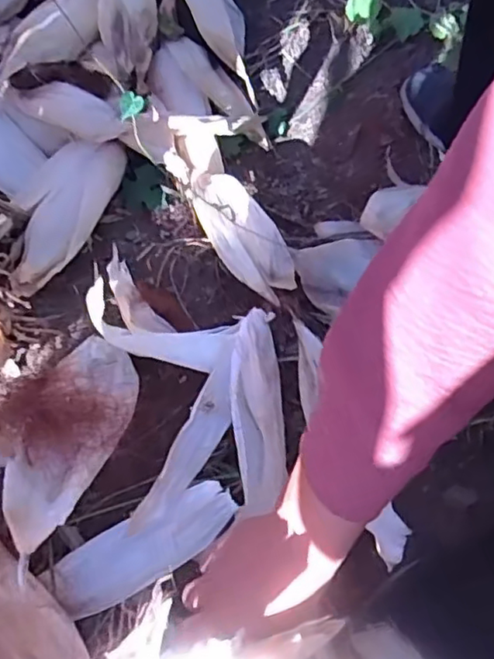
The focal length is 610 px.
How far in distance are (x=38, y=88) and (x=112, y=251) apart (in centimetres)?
21.9

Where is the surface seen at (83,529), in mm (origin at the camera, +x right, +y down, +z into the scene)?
(-135, 165, 533)

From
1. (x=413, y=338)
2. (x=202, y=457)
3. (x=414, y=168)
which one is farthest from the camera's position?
(x=414, y=168)

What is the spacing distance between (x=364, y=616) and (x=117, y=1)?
2.282 feet

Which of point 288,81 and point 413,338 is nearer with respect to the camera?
point 413,338

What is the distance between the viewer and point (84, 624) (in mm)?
513

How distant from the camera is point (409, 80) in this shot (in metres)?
0.715

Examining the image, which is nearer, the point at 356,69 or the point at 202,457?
the point at 202,457

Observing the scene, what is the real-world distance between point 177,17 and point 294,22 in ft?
0.510

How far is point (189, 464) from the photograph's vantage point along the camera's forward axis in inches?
20.87

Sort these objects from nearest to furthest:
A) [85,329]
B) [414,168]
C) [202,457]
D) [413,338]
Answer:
[413,338]
[202,457]
[85,329]
[414,168]

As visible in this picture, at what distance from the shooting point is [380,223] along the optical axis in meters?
0.630

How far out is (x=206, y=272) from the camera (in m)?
0.689

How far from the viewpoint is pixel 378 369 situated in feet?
1.037

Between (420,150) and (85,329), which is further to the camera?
(420,150)

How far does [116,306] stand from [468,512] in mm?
405

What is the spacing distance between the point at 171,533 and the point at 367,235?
36.0 centimetres

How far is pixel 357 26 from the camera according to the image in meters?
0.744

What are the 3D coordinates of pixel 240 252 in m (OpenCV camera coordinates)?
(-0.006, -0.085, 0.668)

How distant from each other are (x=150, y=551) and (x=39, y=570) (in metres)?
0.088

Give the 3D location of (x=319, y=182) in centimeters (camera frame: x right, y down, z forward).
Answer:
(8.9, -18.0, 73.7)

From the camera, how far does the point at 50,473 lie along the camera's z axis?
514 millimetres

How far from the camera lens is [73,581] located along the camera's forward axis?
523mm
